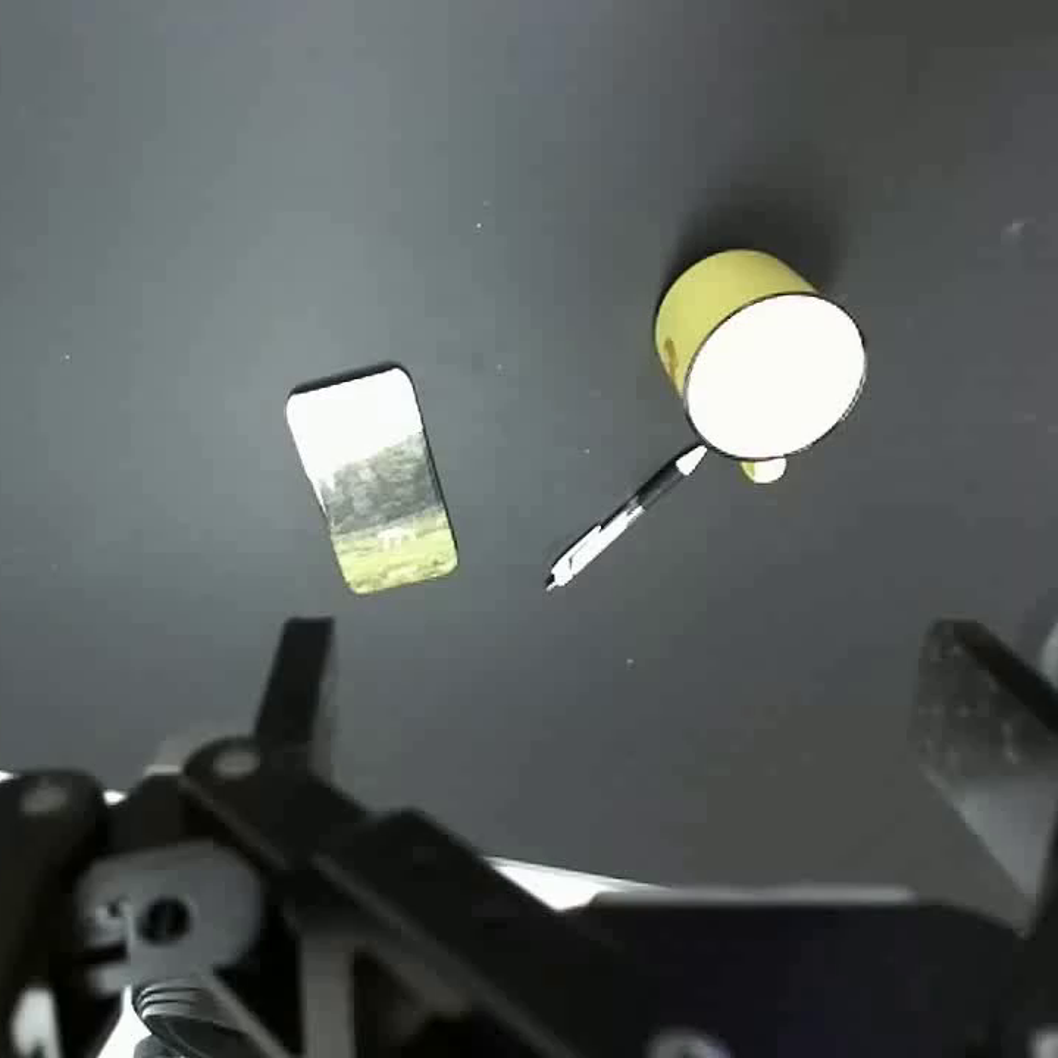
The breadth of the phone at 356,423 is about 2.9 inches.
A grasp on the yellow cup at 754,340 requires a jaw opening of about 4.6 inches.
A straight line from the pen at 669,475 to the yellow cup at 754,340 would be 6.0 inches long.
